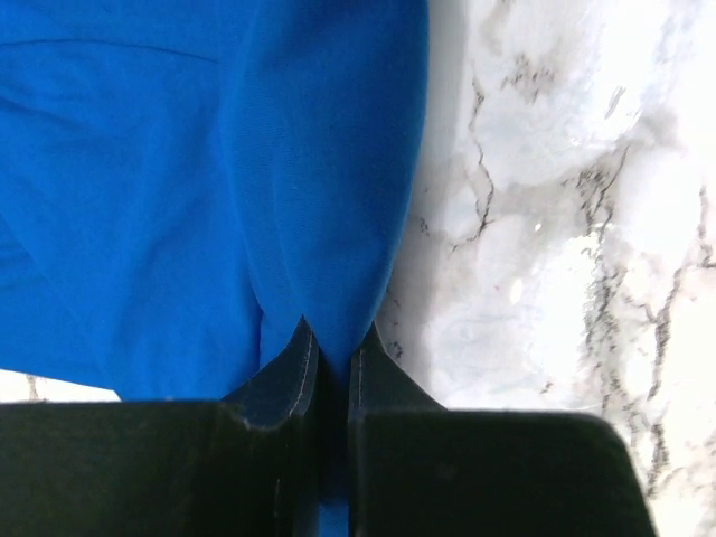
**Question:** How far away does the point at [323, 90] sit from the point where this was shot? No need to be exact.
**Answer:** Approximately 4 in.

**Question:** Where along the depth axis is the point at [63, 181], counting from the camera? No need to be exact.
**Answer:** Approximately 8 in.

**Question:** What's the distance from my viewpoint to the point at [142, 347]? No need to be exact.
**Answer:** Approximately 8 in.

**Question:** Give the depth of the point at [591, 138] relative to the camera. No need to be exact.
**Answer:** Approximately 6 in.

**Question:** Range to the point at [59, 224]? No need to be exact.
**Answer:** Approximately 8 in.

